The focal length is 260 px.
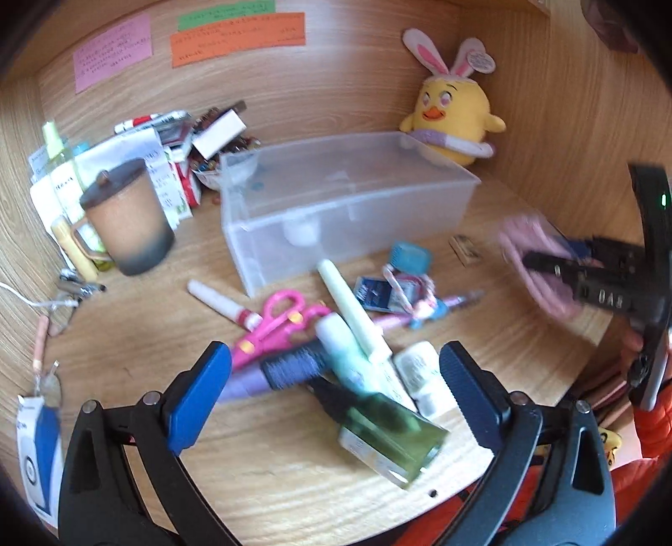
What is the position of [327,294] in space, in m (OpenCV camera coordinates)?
(-0.007, 0.020, 0.228)

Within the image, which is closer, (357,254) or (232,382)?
(232,382)

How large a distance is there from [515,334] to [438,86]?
0.392 metres

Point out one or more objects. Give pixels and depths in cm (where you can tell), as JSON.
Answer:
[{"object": "brown lidded mug", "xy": [126, 214], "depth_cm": 19.0}, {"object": "clear plastic box", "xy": [336, 202]}, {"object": "purple brush", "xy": [290, 368], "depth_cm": 15.5}, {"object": "yellow chick plush", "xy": [454, 114], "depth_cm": 32.3}, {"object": "white tube", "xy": [353, 311], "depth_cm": 18.9}, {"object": "small white jar", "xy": [420, 370], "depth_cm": 14.9}]

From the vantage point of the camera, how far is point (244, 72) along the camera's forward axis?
290mm

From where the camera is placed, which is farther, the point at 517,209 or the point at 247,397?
the point at 517,209

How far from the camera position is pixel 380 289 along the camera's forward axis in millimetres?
212

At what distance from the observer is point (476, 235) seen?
286 mm

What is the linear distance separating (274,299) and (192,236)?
15.9cm

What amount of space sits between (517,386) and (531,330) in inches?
2.54

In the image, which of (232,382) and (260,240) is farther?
(260,240)

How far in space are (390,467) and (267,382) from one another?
9.2 centimetres

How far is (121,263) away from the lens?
217mm

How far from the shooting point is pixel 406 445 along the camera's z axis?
0.099m

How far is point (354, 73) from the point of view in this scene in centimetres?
35.1

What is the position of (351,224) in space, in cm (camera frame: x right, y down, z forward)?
(1.3, -4.0, 21.7)

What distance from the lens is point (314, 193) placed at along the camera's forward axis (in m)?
0.340

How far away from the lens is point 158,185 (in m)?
0.262
